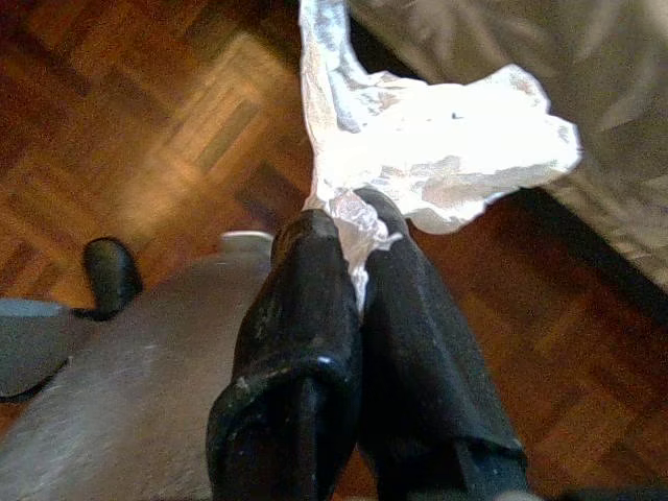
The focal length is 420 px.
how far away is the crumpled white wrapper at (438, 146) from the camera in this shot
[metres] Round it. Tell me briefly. The estimated depth of the crumpled white wrapper at (438, 146) from the camera is 0.11 m.
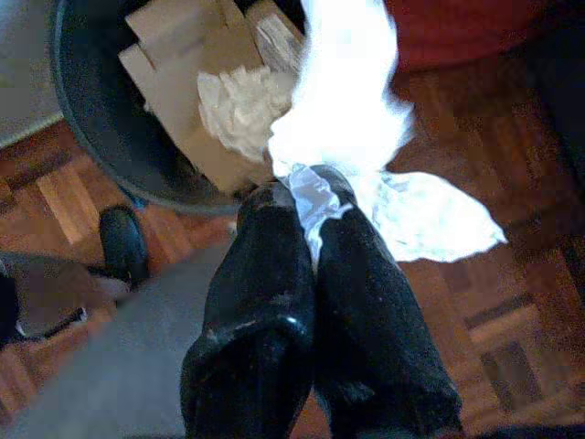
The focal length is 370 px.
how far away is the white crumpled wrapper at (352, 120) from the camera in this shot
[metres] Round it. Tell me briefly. The estimated depth of the white crumpled wrapper at (352, 120) from the camera is 0.10 m.
